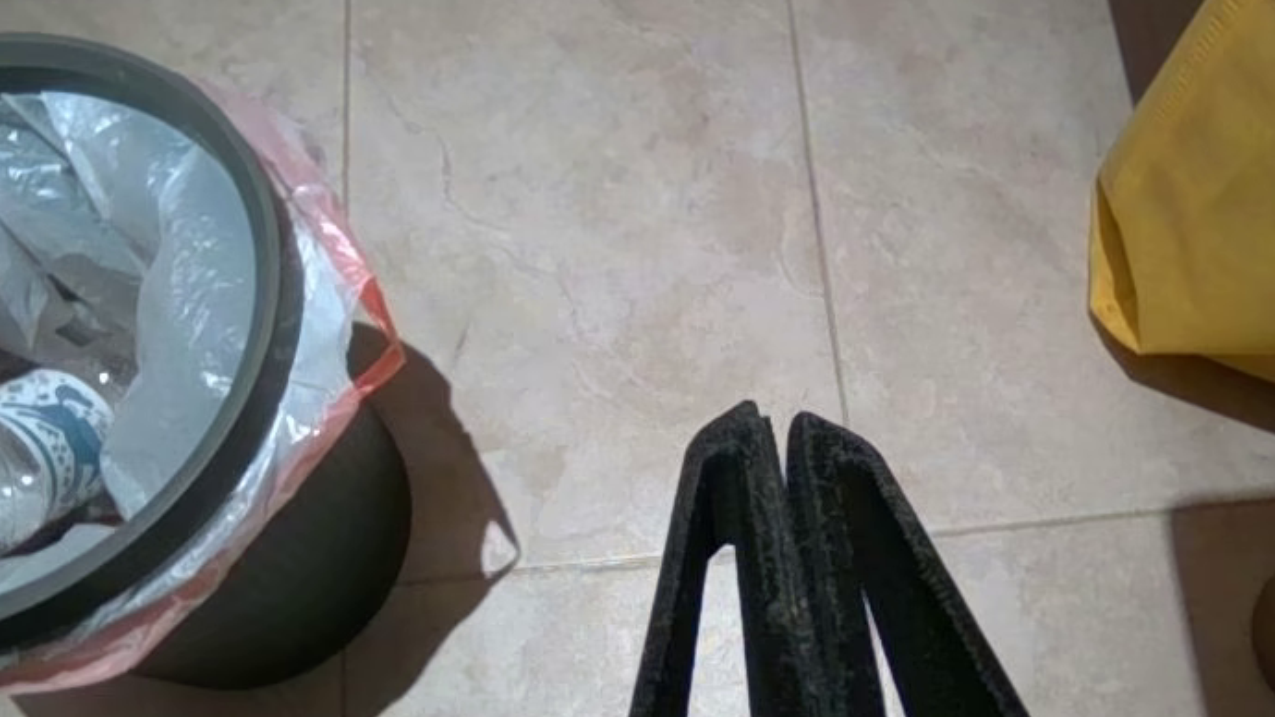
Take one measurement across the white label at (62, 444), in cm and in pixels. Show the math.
Real size ≈ 6.2 cm
Edge pixels: (15, 379), (98, 492)
Apparent size = √((98 - 15)² + (492 - 379)²) = 140 px
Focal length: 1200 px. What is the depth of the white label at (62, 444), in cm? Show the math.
Distance from the camera = focal length · real size / apparent size = 1200 · 6.2 / 140 = 53.1 cm
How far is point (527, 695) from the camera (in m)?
0.683
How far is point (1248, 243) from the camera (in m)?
0.597
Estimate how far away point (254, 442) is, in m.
0.456
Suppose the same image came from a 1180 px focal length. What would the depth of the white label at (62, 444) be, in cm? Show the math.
Distance from the camera = focal length · real size / apparent size = 1180 · 6.2 / 140 = 52.3 cm
